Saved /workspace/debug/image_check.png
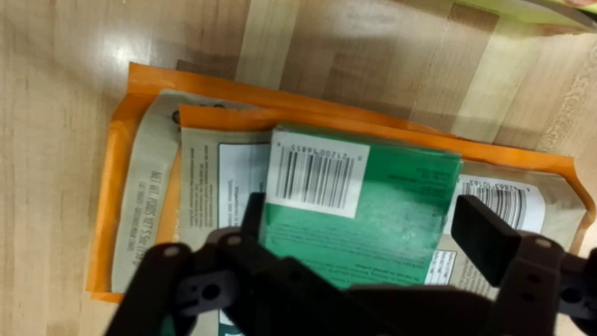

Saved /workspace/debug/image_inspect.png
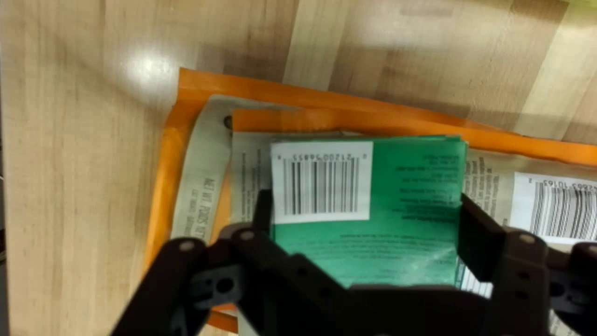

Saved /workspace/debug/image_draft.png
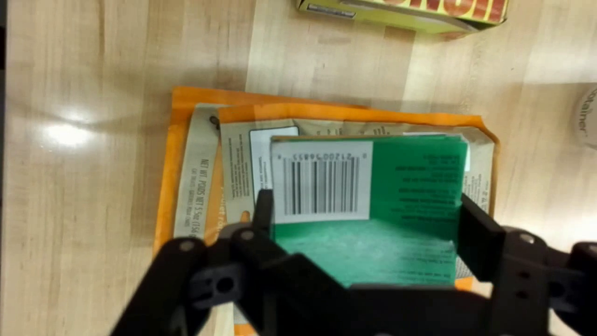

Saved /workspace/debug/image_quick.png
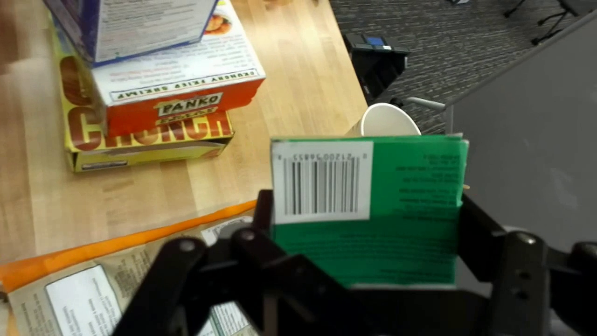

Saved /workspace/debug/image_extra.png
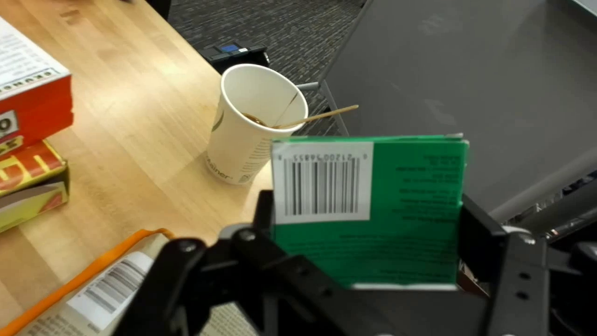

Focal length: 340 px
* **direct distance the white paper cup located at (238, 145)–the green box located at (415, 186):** 205 millimetres
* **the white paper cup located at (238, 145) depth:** 320 millimetres
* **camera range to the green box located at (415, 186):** 148 millimetres
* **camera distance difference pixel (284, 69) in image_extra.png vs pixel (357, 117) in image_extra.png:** 659 millimetres
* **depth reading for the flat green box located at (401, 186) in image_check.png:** 157 millimetres
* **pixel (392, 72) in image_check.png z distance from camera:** 202 millimetres
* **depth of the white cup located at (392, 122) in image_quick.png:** 400 millimetres
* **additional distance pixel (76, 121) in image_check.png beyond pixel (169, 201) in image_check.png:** 42 millimetres
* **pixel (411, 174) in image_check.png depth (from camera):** 155 millimetres
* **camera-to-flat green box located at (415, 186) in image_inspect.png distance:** 146 millimetres
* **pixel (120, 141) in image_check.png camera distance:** 171 millimetres
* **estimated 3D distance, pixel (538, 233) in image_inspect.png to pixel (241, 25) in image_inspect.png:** 185 millimetres
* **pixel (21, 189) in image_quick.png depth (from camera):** 291 millimetres
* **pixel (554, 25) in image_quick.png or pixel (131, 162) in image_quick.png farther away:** pixel (554, 25) in image_quick.png
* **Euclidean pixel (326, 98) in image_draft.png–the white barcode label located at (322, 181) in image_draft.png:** 157 millimetres
